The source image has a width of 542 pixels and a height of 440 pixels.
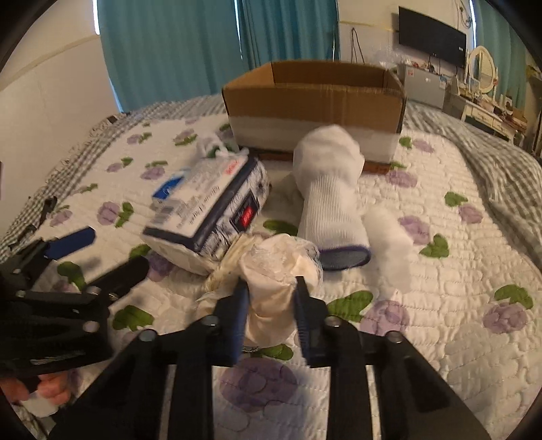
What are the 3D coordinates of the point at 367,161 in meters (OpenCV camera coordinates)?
(0.114, -0.078, 0.218)

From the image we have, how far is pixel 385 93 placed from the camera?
0.145m

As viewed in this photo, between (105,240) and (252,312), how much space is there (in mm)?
209

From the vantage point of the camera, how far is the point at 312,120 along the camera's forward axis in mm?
198

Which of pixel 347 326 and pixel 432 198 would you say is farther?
pixel 432 198

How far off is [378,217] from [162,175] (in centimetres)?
27.2

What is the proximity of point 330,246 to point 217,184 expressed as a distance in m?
0.086

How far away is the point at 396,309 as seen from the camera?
119 mm

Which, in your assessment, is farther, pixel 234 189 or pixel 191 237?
pixel 234 189

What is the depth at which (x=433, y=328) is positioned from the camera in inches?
4.01

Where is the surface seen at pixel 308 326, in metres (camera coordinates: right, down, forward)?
(0.015, 0.039, 0.076)

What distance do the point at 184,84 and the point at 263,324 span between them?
1.405 meters

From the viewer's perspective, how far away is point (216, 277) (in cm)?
12.0

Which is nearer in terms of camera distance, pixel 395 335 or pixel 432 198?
pixel 395 335

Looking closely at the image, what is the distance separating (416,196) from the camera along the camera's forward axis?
0.642 feet

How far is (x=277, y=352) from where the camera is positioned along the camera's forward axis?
11.5cm

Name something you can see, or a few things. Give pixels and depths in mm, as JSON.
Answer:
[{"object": "white fluffy wad", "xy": [390, 240], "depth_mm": 133}, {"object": "large tissue pack", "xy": [210, 210], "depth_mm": 127}, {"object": "white sock", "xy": [327, 190], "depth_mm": 140}, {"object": "open cardboard box", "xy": [315, 105], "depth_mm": 183}]

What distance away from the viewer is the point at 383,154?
203 mm
